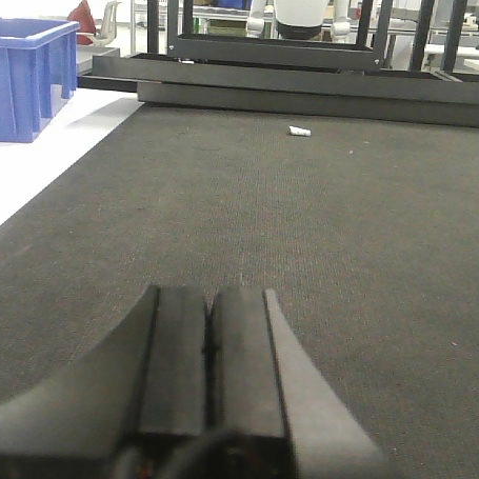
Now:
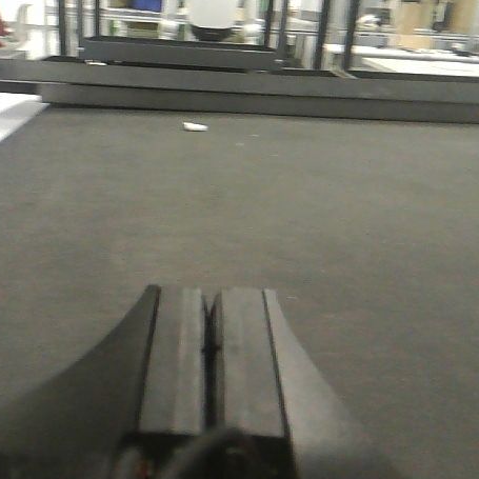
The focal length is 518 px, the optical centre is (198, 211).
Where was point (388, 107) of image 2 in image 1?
out of view
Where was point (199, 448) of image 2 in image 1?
on the gripper
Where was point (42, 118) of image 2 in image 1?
[142, 117]
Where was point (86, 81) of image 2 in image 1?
[181, 80]
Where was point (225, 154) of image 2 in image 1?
[335, 162]
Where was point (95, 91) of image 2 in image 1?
[193, 90]
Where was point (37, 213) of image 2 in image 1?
[149, 219]
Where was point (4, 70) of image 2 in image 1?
[105, 68]
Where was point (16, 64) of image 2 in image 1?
[112, 62]
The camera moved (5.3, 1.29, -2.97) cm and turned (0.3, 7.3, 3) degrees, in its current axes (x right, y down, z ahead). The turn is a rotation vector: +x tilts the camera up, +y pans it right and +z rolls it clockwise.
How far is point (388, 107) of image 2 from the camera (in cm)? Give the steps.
Same point in image 1: out of view, so can't triangulate
Depth by eye ≈ 103.9 cm
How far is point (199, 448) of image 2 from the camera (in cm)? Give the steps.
Same point in image 1: it moves with the camera, so can't triangulate
Depth by eye ≈ 7.1 cm
